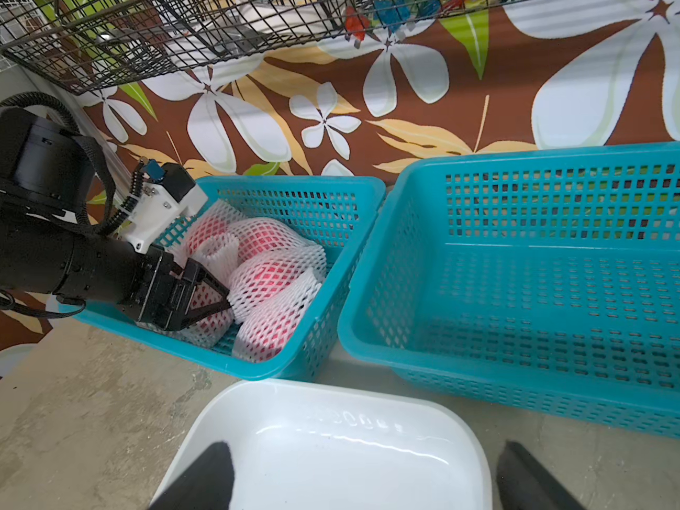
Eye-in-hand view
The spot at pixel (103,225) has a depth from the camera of 32 cm.
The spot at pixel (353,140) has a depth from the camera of 47 cm.
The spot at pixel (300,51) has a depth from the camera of 42 cm.
